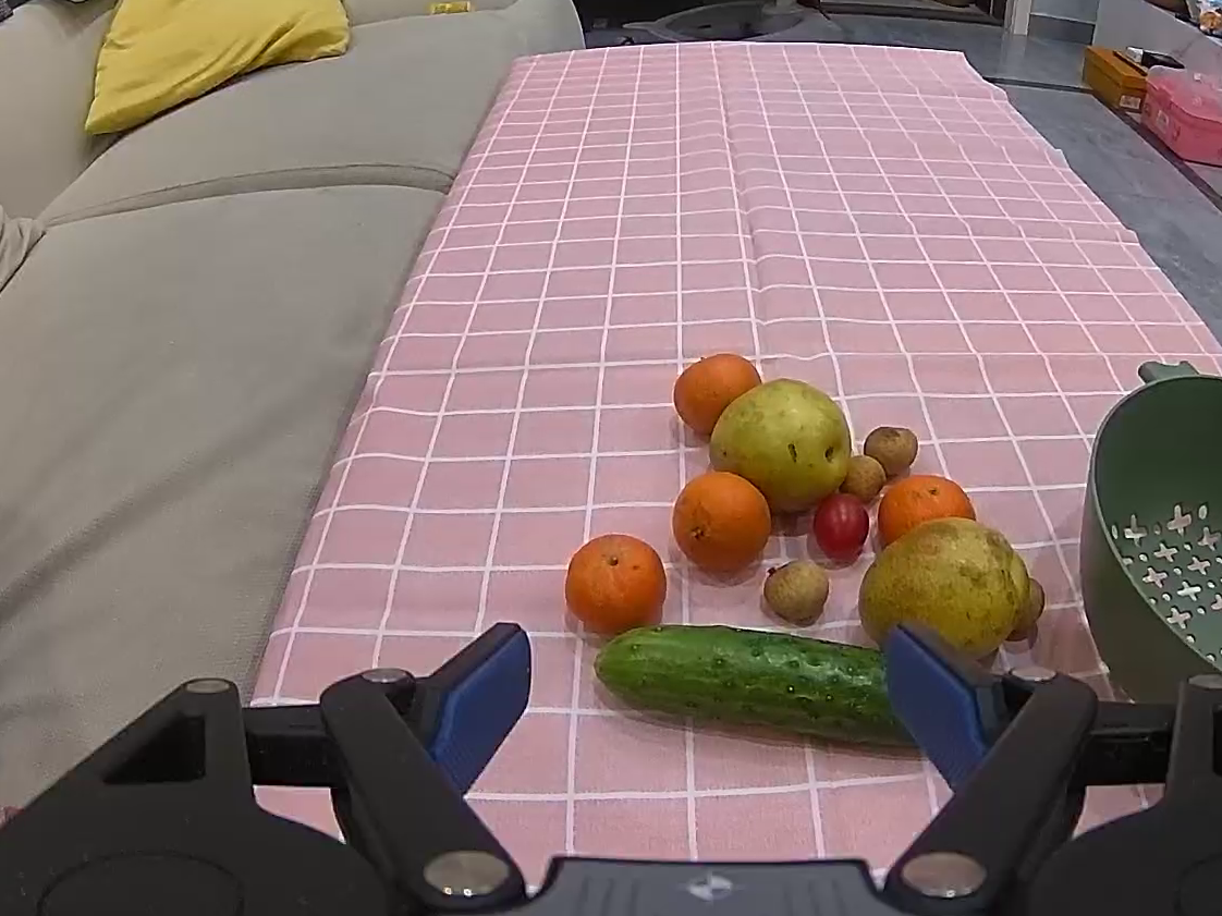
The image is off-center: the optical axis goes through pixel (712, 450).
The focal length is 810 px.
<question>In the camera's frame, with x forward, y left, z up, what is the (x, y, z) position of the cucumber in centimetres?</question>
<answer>[29.8, -0.1, -8.5]</answer>
